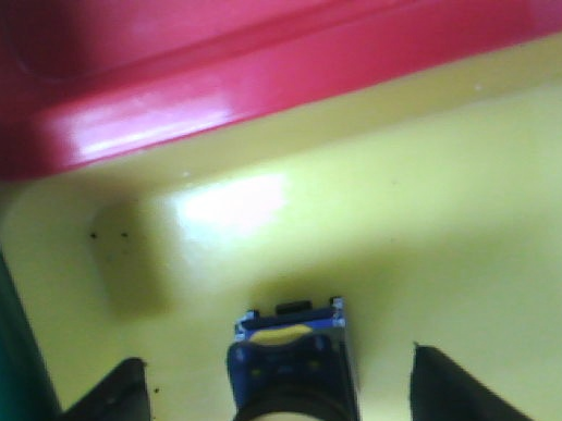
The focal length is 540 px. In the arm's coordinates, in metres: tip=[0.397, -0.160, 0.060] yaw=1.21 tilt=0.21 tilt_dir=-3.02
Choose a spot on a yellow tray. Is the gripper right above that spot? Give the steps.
Yellow tray: at (450, 196)
Going straight down, the gripper lands at: (287, 395)
Offset right in the image ~ 0.043 m
Offset up in the image ~ 0.040 m
Image right, in the arm's axes = (cos(yaw), sin(yaw)) = (cos(1.21), sin(1.21)) = (0.353, 0.936)
Image up, in the arm's axes = (-sin(yaw), cos(yaw)) = (-0.936, 0.353)
Move = offset right * image right + offset up * image up = 0.043 * (0.353, 0.936) + 0.040 * (-0.936, 0.353) = (-0.022, 0.054) m
Goal = tip + move = (0.397, -0.160) + (-0.022, 0.054) = (0.375, -0.106) m
Distance to move = sqrt((-0.022)**2 + 0.054**2) = 0.058 m
Lined up (within 0.02 m)? 0.058 >= 0.02, so no
